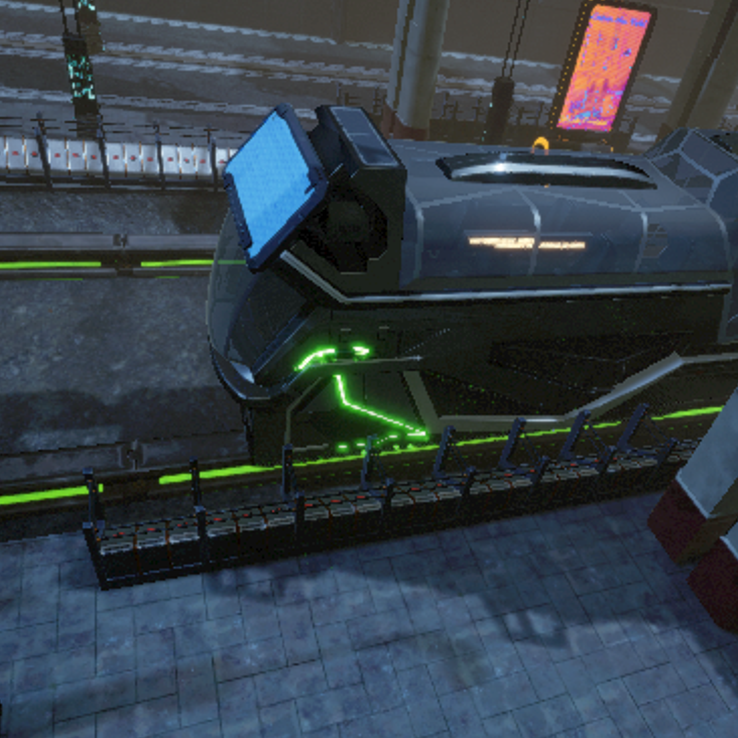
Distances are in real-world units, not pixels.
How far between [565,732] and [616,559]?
2.97 metres

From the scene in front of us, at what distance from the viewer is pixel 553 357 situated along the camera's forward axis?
9987mm

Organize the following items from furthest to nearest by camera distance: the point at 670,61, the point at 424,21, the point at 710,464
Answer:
the point at 670,61, the point at 424,21, the point at 710,464

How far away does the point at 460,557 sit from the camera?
9.17m

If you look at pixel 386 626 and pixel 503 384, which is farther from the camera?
pixel 503 384

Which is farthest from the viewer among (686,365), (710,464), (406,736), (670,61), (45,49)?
(670,61)

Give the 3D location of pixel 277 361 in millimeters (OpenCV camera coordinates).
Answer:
(-1152, -41, 8739)

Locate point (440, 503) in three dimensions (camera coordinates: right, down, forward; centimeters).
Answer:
(107, 197, 912)

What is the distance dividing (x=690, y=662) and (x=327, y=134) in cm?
852

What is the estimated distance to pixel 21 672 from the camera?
7409mm

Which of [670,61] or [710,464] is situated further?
[670,61]

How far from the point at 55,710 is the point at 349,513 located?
3952 millimetres

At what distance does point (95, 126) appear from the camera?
17.6 m

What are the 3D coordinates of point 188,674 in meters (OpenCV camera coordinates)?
(-2.08, 3.62, 7.52)

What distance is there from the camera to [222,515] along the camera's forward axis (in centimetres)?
890

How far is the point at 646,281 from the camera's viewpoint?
943 cm

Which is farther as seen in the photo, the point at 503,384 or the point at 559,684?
the point at 503,384

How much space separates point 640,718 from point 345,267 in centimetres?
680

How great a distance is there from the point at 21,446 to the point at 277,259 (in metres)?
6.56

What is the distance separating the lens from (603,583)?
9.04 m

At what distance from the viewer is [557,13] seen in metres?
31.3

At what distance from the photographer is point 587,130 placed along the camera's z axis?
20991 mm

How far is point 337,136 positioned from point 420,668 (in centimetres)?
668
